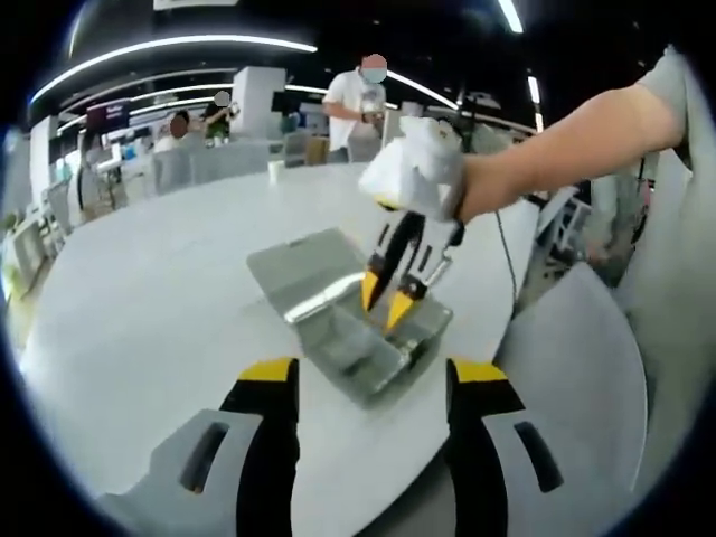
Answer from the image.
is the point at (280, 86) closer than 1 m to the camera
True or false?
false
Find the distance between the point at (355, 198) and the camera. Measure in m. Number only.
0.814
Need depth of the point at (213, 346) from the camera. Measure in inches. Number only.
9.5
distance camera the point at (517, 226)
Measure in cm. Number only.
83.0
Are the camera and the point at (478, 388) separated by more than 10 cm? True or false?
false
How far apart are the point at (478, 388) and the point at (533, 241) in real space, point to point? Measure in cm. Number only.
86.8
